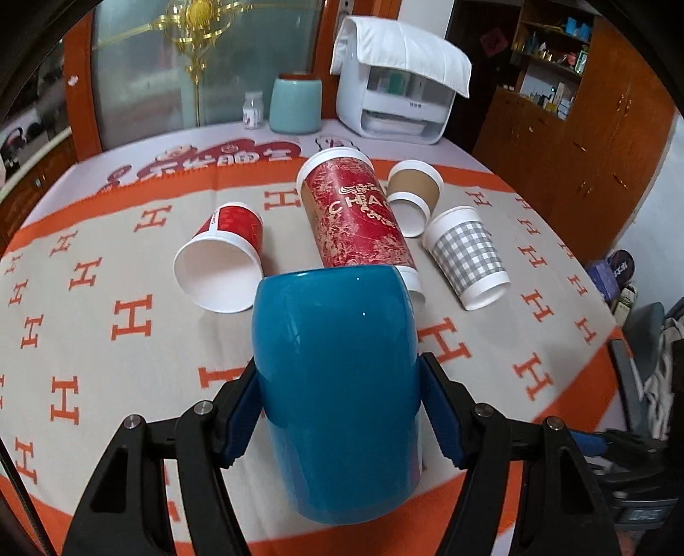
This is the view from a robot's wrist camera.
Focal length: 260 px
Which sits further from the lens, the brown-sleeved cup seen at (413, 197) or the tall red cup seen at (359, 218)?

the brown-sleeved cup

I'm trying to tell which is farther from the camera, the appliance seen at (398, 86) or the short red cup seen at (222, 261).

the appliance

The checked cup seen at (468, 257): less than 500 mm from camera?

yes

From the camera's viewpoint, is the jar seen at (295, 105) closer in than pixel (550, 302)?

no

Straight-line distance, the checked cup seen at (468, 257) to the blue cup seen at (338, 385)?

182 mm

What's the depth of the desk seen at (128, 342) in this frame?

157 mm

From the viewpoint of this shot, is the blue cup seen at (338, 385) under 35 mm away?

no

